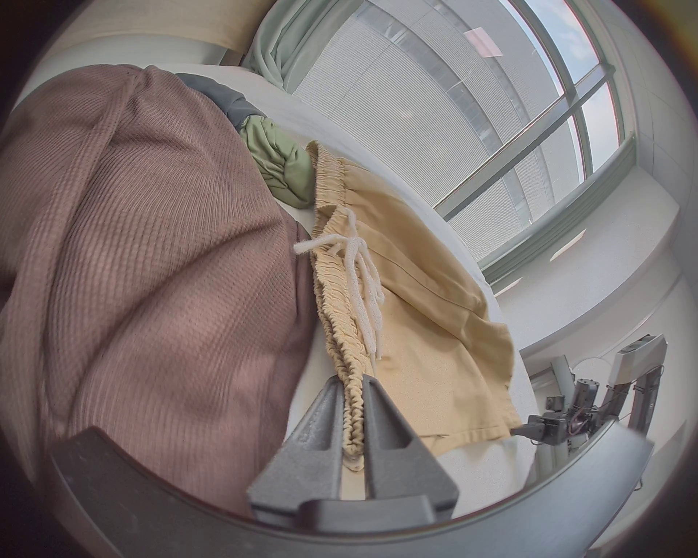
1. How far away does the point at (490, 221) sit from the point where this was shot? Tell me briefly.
Close to 1.316 m.
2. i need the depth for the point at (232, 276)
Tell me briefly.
0.083 m from the camera.
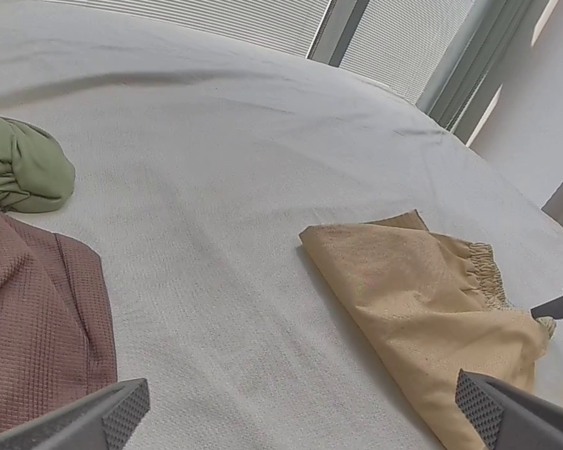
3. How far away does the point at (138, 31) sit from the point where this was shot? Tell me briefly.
Close to 0.735 m.
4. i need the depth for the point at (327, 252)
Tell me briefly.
0.302 m from the camera.
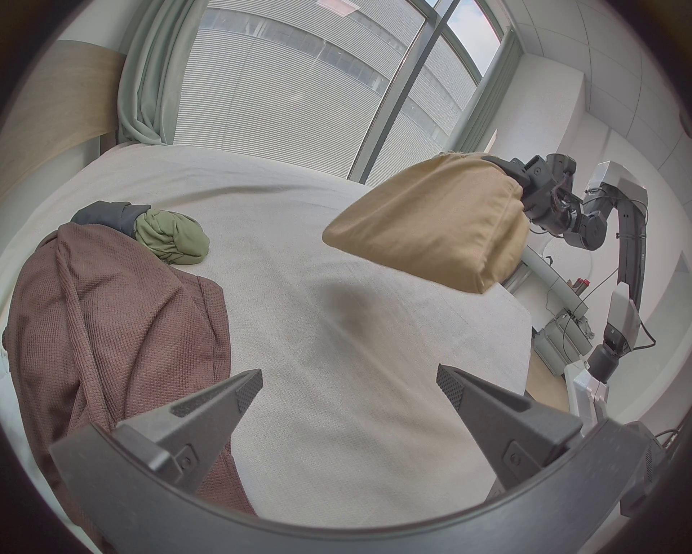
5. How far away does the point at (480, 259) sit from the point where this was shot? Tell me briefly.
Close to 0.106 m.
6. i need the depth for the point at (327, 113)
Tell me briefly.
0.997 m from the camera.
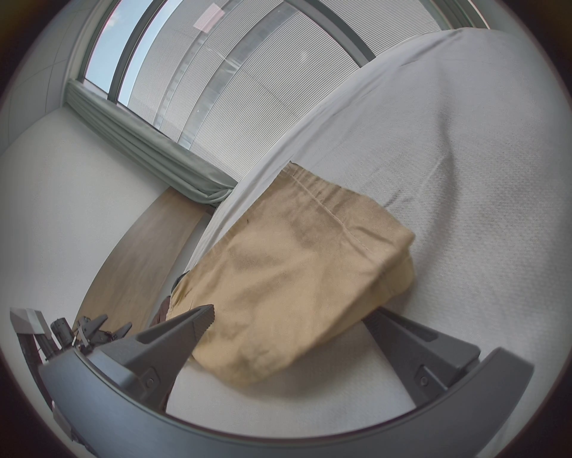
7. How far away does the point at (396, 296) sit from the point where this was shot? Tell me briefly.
Close to 0.062 m.
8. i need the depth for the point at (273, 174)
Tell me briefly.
0.380 m from the camera.
